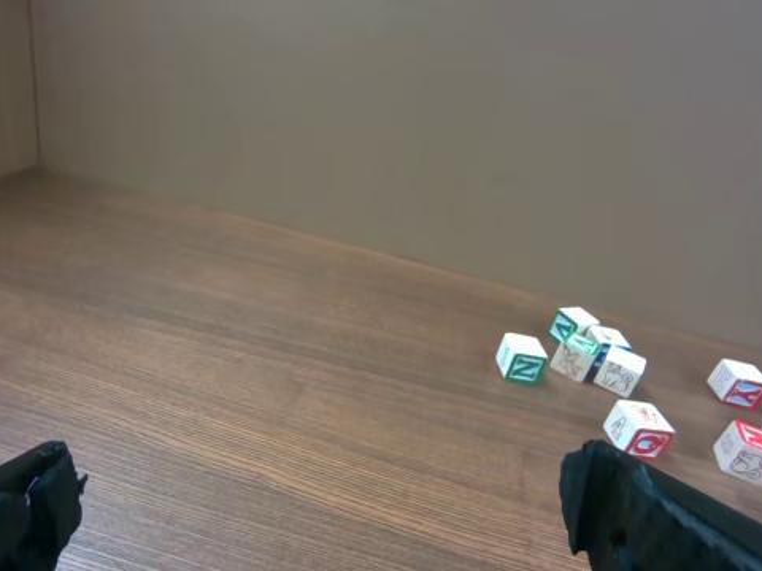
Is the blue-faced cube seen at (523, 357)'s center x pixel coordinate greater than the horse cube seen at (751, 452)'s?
No
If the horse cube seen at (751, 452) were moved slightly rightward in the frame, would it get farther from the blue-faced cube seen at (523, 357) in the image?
Yes
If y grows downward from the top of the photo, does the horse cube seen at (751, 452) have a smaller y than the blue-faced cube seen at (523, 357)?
No
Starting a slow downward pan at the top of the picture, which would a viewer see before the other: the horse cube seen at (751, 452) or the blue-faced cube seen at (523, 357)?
The blue-faced cube
